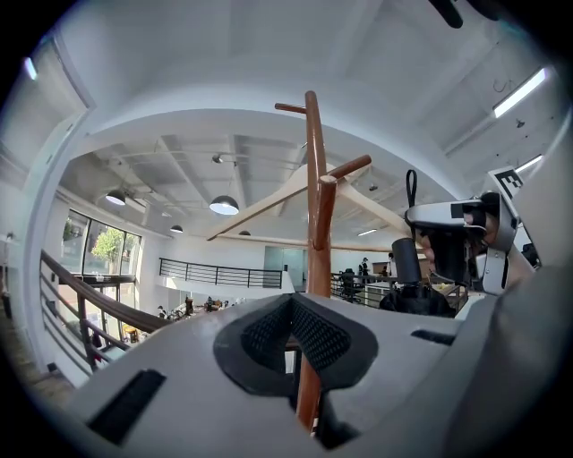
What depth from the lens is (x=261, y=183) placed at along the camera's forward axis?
4.238 m

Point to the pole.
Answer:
(311,214)

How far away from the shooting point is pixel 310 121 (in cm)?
24.1

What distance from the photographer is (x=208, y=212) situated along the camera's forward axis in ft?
19.764

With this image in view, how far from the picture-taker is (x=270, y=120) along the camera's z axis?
769mm

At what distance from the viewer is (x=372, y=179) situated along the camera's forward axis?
10.907 ft

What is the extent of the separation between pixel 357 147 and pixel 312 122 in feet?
3.162

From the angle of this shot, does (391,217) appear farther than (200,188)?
No

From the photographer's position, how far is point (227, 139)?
234.5cm

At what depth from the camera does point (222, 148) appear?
8.764 feet

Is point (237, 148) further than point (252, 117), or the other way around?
point (237, 148)

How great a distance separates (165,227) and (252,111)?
779.0 cm

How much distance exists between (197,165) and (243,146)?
5.156ft

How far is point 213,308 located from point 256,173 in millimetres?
6789

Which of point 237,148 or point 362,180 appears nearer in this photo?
point 237,148

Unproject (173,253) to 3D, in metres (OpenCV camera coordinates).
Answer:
(-5.720, 1.283, 5.544)

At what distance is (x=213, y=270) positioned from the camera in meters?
5.824

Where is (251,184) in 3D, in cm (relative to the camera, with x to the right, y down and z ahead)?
(-119.5, -143.7, 426.6)
